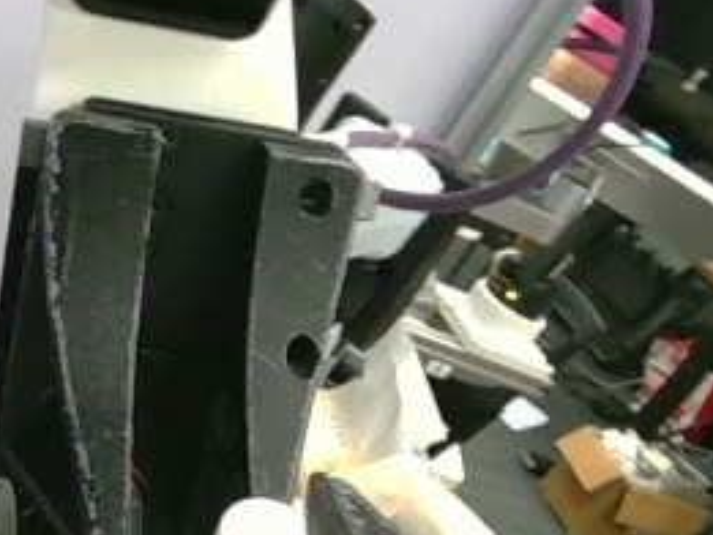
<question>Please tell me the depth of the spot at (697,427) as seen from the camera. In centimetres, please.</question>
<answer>440.1 centimetres, roughly.</answer>
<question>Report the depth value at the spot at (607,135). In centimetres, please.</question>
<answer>The camera is 102.2 centimetres from the spot at (607,135).</answer>
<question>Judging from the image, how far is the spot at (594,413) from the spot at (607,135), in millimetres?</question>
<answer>I'd say 3404 millimetres.</answer>
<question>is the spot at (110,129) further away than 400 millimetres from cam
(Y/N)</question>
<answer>N.</answer>
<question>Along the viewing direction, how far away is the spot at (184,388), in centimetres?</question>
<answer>The spot at (184,388) sits about 23.4 centimetres away.</answer>
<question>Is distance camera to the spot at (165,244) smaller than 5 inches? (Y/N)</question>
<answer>N.</answer>
